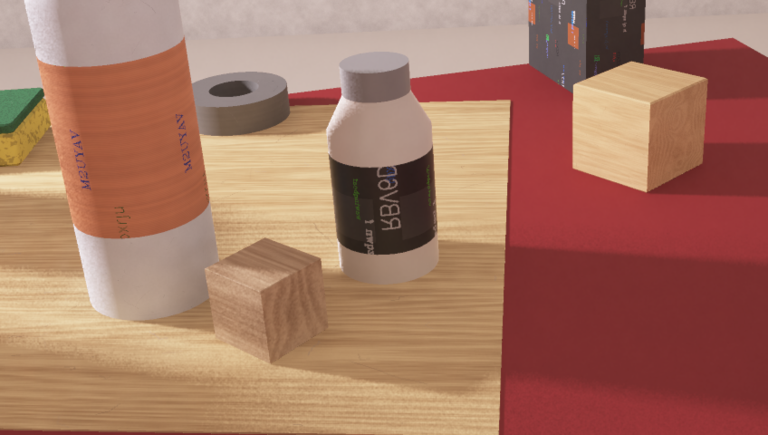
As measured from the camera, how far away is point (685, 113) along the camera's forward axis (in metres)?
0.546

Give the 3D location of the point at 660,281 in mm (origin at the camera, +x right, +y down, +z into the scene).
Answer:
(120, 28, 464)

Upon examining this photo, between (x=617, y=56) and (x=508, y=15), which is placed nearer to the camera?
(x=617, y=56)

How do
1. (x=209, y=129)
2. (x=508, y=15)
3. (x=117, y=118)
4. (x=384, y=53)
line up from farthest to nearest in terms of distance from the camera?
(x=508, y=15), (x=209, y=129), (x=384, y=53), (x=117, y=118)

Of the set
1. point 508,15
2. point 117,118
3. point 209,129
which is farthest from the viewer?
point 508,15

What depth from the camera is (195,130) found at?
1.488 feet

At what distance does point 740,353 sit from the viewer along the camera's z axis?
16.14 inches

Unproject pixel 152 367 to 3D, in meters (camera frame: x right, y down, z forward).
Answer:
(-0.093, 0.060, 0.429)

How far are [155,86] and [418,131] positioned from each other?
111 mm

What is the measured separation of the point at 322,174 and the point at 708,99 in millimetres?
249

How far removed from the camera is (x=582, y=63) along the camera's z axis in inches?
26.07

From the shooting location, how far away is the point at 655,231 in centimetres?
50.6

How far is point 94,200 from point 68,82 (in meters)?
0.051

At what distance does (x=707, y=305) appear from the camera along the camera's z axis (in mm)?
443

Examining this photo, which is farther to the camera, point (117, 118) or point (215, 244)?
point (215, 244)

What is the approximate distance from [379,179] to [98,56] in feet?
0.412

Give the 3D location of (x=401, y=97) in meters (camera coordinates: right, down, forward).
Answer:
(0.007, -0.051, 0.453)

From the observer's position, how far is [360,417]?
38.9 centimetres

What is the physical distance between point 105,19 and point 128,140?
50mm

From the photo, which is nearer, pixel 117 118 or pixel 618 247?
pixel 117 118

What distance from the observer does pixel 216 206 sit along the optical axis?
1.857ft

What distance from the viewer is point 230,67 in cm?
369.8
